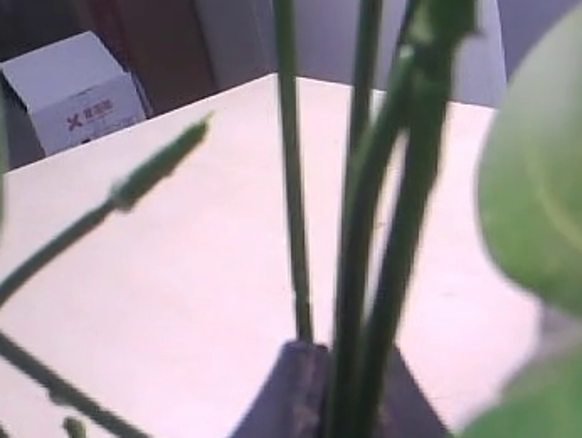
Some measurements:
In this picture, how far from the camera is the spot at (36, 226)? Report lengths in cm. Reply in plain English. From the lens, the spot at (36, 226) is about 59.2 cm away.
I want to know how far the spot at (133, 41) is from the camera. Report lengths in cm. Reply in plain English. From the viewpoint of this photo, the spot at (133, 41) is 208.1 cm away.
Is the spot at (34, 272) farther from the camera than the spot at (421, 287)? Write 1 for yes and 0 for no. 1
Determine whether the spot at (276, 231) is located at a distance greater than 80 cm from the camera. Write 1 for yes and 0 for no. 0
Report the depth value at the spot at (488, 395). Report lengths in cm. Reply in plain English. The spot at (488, 395) lies at roughly 33.0 cm from the camera.
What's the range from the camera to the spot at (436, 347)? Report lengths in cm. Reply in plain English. From where the picture was taken, the spot at (436, 347) is about 36.3 cm away.
